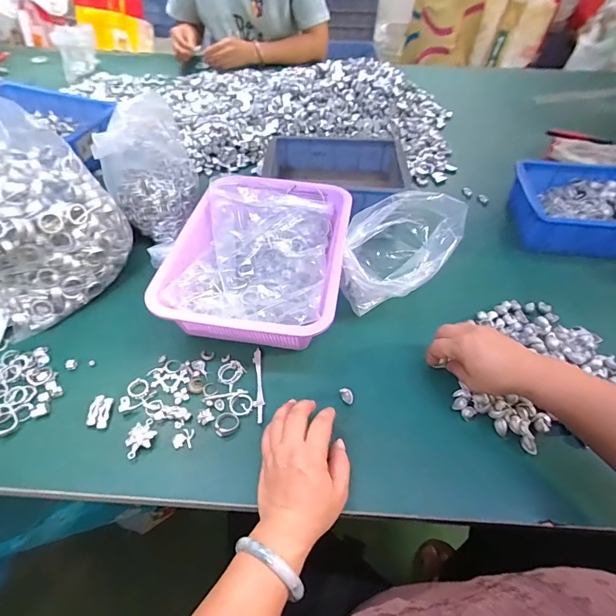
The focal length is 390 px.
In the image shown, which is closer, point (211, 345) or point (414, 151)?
point (211, 345)

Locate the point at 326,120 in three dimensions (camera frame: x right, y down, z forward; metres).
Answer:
(0.037, -0.380, 0.801)

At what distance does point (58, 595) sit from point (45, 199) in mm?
926

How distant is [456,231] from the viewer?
0.50 metres

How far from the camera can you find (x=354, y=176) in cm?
77.0

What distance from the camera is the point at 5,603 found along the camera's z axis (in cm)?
86.0

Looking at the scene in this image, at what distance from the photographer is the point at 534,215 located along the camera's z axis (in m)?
0.61

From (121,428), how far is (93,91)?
0.90m

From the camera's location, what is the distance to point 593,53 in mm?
1486

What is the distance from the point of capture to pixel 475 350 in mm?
424

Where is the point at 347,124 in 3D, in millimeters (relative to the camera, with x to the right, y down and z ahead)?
(81, -373, 801)

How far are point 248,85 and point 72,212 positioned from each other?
0.63 m

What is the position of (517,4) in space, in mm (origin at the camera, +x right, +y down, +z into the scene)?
(853, -1239, 1611)

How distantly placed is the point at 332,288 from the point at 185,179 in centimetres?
32.3

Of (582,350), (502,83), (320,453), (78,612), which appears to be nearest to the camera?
(320,453)

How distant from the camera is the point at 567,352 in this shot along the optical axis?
47.3cm

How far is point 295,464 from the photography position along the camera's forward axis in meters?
0.36

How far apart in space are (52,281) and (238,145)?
45.0 cm

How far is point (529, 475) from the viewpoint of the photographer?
0.42 meters

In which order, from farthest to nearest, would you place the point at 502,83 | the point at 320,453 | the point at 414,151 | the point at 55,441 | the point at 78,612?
the point at 502,83
the point at 78,612
the point at 414,151
the point at 55,441
the point at 320,453

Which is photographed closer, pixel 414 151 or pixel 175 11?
pixel 414 151

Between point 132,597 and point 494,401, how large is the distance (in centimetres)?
97.6

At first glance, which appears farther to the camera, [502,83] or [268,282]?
[502,83]
